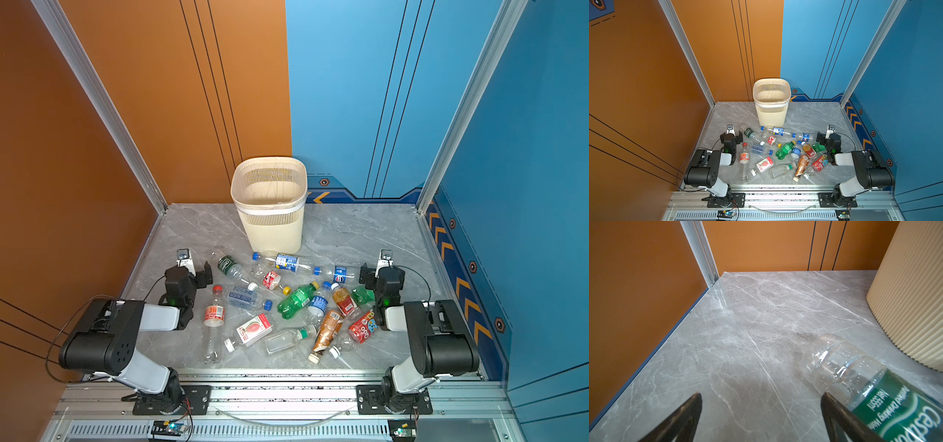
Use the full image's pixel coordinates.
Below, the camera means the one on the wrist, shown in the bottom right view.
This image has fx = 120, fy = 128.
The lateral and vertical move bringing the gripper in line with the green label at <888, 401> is 3.9 inches right and 0.1 inches down.
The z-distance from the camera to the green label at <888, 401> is 3.8 inches.
